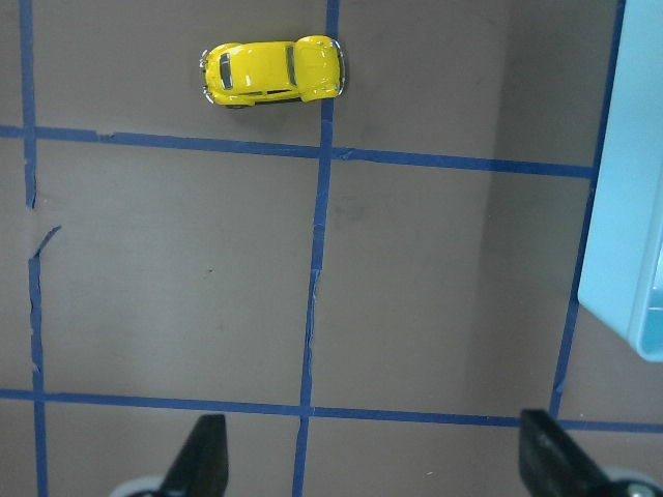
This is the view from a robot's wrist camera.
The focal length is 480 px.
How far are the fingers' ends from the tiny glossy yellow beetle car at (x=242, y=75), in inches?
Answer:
The gap is 11 in.
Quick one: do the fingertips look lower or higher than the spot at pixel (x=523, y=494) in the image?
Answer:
In the image, the fingertips appear higher than the spot at pixel (x=523, y=494).
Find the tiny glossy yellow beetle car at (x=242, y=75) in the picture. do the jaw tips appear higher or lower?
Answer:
In the picture, the jaw tips appear lower than the tiny glossy yellow beetle car at (x=242, y=75).
